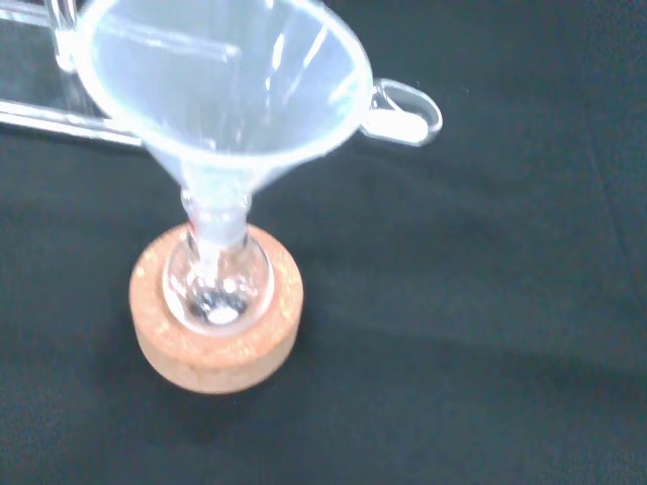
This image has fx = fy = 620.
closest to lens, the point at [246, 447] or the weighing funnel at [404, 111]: The point at [246, 447]
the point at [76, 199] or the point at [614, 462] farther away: The point at [76, 199]
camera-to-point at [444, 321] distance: 32.9 cm
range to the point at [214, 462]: 27.3 cm
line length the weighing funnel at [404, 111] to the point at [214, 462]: 25.9 cm
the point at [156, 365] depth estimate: 28.8 cm
